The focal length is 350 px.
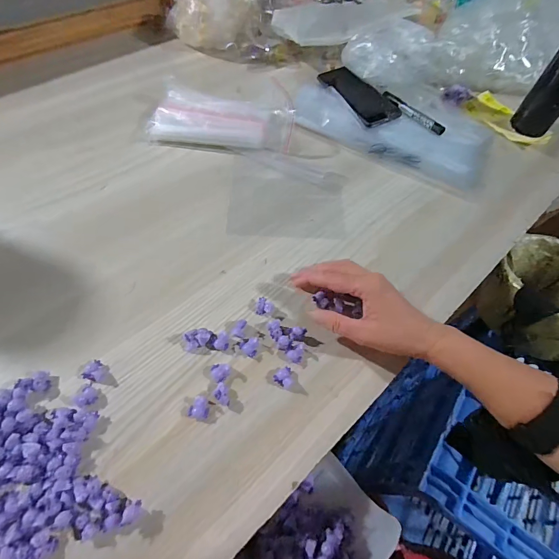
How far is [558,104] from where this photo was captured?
0.54 metres

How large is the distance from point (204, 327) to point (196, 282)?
2.27 inches

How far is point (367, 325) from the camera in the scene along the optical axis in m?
0.33

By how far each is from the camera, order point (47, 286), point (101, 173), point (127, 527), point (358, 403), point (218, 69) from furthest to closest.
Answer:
point (218, 69) > point (101, 173) > point (47, 286) > point (358, 403) > point (127, 527)

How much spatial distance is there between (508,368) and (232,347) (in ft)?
0.84

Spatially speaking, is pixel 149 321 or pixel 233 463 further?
pixel 149 321

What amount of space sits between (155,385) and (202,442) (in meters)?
0.07

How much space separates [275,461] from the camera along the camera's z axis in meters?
0.31

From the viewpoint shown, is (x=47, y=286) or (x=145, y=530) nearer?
(x=145, y=530)

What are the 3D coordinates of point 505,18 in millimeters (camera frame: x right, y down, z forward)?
(402, -465, 614)

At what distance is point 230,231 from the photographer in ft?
1.44

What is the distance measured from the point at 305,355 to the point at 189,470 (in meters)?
0.15

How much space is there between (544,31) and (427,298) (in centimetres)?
67.7

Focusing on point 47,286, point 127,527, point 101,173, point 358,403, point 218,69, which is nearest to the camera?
point 127,527

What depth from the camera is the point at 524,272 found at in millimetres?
541

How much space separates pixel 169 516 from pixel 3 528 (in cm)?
12.0

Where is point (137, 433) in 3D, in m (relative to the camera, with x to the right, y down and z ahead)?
(-0.128, 0.138, 0.311)

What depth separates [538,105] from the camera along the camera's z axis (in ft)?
1.82

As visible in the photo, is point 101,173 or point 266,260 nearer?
point 266,260

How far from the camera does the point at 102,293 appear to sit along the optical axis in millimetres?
380

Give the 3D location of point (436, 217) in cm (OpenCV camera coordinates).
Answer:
(21.6, -8.5, 47.5)

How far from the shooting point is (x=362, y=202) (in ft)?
1.59

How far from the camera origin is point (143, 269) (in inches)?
15.71
